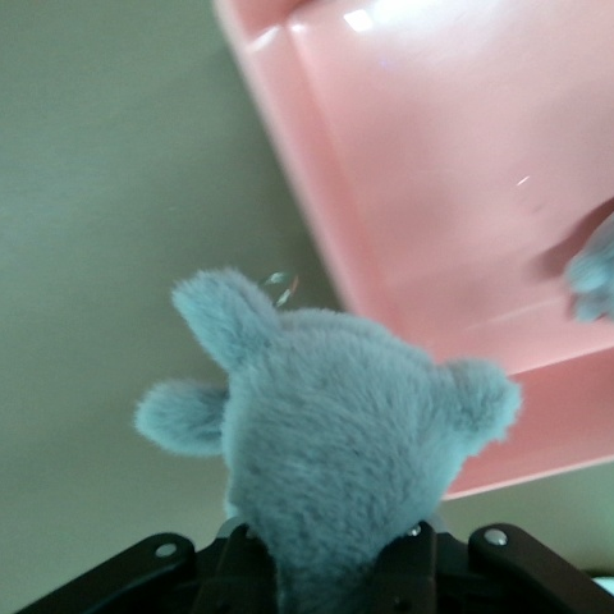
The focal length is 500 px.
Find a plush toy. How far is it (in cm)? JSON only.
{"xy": [340, 434], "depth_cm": 10.8}
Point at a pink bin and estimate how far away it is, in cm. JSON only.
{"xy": [468, 192], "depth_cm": 33.0}
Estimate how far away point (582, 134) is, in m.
0.310
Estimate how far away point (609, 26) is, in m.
0.281
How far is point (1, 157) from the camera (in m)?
0.326
